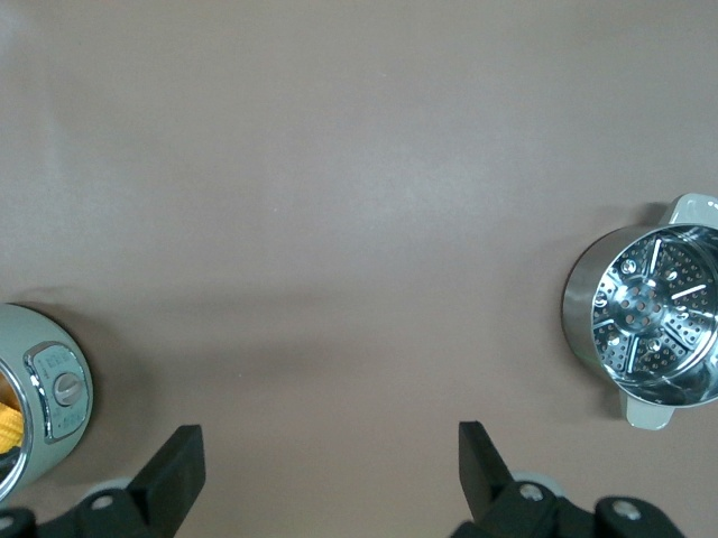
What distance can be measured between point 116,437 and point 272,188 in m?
0.43

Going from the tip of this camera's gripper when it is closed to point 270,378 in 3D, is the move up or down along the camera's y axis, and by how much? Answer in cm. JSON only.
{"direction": "down", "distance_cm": 9.4}

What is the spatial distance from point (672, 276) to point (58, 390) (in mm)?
823

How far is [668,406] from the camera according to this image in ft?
1.83

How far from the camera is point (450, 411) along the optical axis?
629mm

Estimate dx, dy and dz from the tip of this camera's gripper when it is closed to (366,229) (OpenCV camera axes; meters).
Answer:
(0.017, -0.117, 0.438)

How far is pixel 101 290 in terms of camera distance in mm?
604

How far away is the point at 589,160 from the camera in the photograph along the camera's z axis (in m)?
0.60

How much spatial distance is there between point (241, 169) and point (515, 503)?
56.4 cm

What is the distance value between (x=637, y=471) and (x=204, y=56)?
0.86m

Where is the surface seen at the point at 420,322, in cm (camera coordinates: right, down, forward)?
(8.2, 7.3, 61.5)

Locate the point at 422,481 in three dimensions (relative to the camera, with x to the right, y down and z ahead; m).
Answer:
(0.090, 0.312, 0.638)

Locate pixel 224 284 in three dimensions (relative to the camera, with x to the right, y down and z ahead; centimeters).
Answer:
(-19.1, 1.9, 60.6)

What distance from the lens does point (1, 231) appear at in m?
0.59

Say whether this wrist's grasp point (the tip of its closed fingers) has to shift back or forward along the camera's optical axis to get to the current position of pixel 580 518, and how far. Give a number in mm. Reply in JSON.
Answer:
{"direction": "back", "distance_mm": 62}

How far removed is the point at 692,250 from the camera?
0.60m

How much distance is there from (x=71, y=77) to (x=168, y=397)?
0.46 m

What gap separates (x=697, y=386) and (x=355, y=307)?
1.570 feet

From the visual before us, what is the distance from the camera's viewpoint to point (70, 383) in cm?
53.2

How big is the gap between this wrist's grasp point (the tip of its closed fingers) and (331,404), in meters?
0.48

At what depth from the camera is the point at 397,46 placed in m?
0.58

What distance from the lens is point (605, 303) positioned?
2.025 feet
